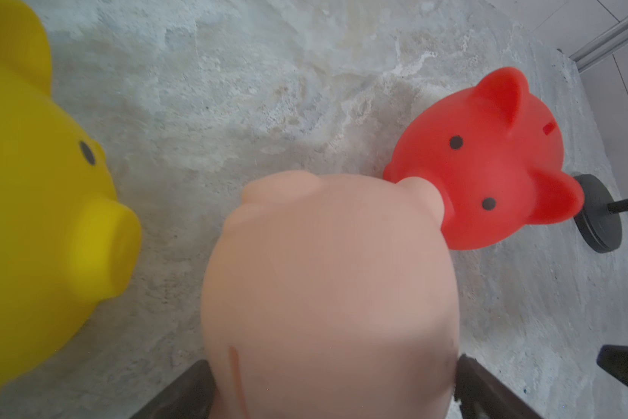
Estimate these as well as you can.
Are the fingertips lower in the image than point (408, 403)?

No.

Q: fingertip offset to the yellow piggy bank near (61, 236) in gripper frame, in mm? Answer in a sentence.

Move the gripper 74 millimeters to the left, 54 millimeters up and 3 millimeters back.

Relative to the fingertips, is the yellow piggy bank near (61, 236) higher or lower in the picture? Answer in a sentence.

In the picture, the yellow piggy bank near (61, 236) appears higher than the fingertips.

